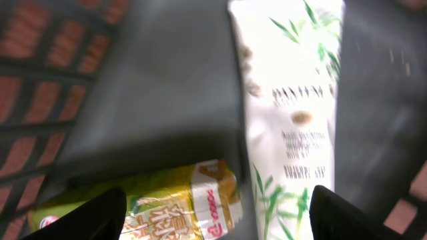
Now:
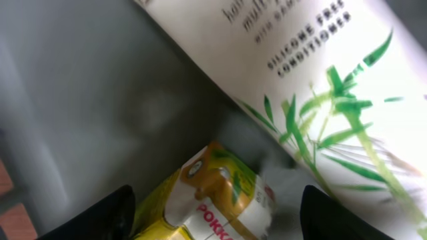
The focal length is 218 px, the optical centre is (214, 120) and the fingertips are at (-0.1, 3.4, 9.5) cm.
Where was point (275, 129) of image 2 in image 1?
[263, 193]
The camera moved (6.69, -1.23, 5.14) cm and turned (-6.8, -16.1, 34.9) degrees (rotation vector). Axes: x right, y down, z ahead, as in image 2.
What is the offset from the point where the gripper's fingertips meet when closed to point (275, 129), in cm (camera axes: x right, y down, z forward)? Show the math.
Match in image 1: (263, 193)
Lens distortion: small
Corrected for the turn = (263, 193) rotated by (6.8, 16.1, -34.9) degrees = (358, 110)
Disparity in x = 358 - 275 = 83 px
Pixels from centre = 358 - 214 = 144 px
Depth = (focal length * move right - pixels from centre * move ahead) / disparity = (218 * 6.69 - 144 * 5.14) / 83 = (1458.42 - 740.16) / 83 = 718.26 / 83 = 8.7 cm
Right of the camera = (x - centre x) * depth / focal length = (275 - 214) * 8.7 / 218 = 2.4 cm
Down from the camera = (y - centre y) * depth / focal length = (129 - 120) * 8.7 / 218 = 0.4 cm
From the fingertips = (right, down, depth) - fingertips = (2.4, 0.4, 8.7) - (-0.1, 3.4, 9.5) = (2.5, -3.0, -0.8) cm
Between the fingers? no
